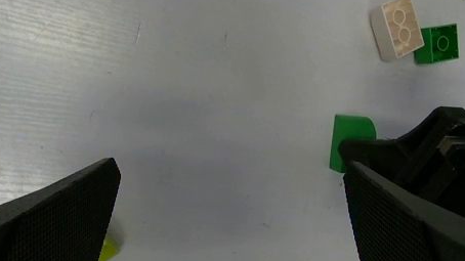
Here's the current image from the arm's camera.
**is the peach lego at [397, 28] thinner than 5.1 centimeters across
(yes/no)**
yes

